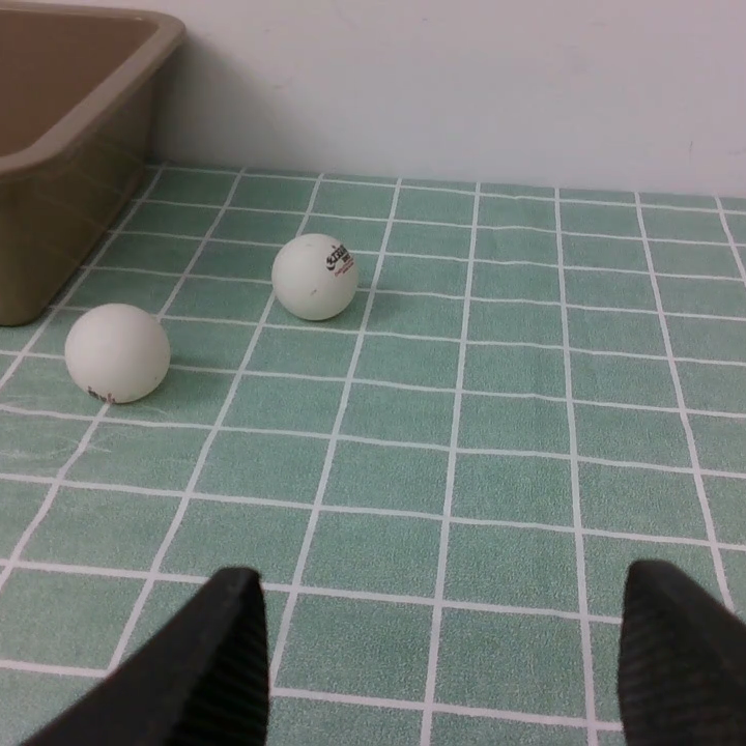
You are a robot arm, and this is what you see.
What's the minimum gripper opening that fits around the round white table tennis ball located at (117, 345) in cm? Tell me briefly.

4.0 cm, roughly.

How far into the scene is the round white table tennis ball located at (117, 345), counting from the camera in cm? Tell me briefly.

The round white table tennis ball located at (117, 345) sits about 36.3 cm away.

